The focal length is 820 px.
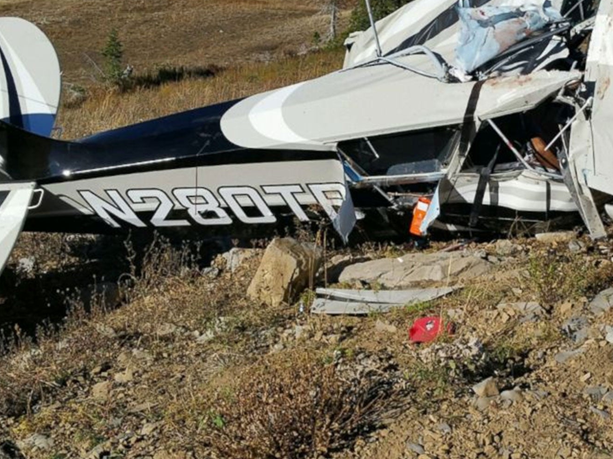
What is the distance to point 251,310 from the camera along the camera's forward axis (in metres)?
6.52

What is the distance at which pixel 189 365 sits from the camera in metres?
5.69

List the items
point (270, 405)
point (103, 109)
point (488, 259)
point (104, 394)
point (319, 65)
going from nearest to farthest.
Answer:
point (270, 405) < point (104, 394) < point (488, 259) < point (103, 109) < point (319, 65)

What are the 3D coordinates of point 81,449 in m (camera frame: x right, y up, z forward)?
(-1.34, -1.31, 4.80)

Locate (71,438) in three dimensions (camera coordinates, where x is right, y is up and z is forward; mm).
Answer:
(-1439, -1283, 4937)

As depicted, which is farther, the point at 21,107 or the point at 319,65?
the point at 319,65

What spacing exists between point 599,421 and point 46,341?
4178mm

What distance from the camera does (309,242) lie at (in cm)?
730

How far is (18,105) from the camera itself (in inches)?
332

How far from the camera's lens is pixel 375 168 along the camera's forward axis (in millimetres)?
7183

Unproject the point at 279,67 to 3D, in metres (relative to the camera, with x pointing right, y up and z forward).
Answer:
(-0.68, 4.12, 20.79)

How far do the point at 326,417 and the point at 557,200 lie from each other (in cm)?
342

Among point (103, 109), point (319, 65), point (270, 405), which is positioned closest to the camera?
point (270, 405)

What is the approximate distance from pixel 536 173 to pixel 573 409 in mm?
2880

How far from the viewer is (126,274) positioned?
7483mm

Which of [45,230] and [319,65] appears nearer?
[45,230]

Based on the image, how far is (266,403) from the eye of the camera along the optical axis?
174 inches

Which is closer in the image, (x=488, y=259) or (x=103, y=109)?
(x=488, y=259)

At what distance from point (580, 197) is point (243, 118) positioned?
120 inches

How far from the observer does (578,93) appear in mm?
6413

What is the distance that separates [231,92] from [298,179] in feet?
26.8

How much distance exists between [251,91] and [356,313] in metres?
9.61

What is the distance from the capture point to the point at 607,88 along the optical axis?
20.5 ft
